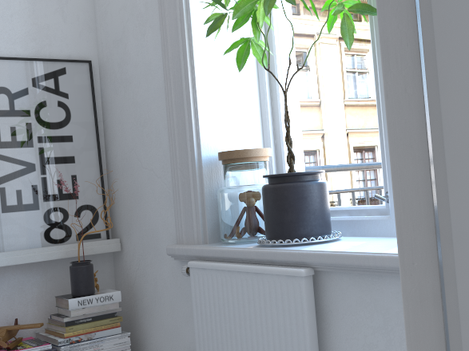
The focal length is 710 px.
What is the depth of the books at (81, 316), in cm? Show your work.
Edge pixels: (49, 316), (120, 310)
Real size ≈ 30.4 cm
Apparent size = √((120 − 49)² + (316 − 310)²) = 71 px
Depth = focal length × real size / apparent size = 710 × 30.4 / 71 = 304.0 cm
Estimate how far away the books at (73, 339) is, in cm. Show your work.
Edge pixels: (37, 337), (121, 332)
Real size ≈ 36.2 cm
Apparent size = √((121 − 37)² + (337 − 332)²) = 84 px
Depth = focal length × real size / apparent size = 710 × 36.2 / 84 = 306.0 cm
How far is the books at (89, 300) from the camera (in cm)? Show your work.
Edge pixels: (55, 303), (121, 297)
Real size ≈ 28.0 cm
Apparent size = √((121 − 55)² + (303 − 297)²) = 66 px
Depth = focal length × real size / apparent size = 710 × 28.0 / 66 = 301.2 cm
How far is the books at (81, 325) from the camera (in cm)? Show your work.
Edge pixels: (47, 328), (121, 321)
Real size ≈ 31.5 cm
Apparent size = √((121 − 47)² + (328 − 321)²) = 74 px
Depth = focal length × real size / apparent size = 710 × 31.5 / 74 = 302.2 cm
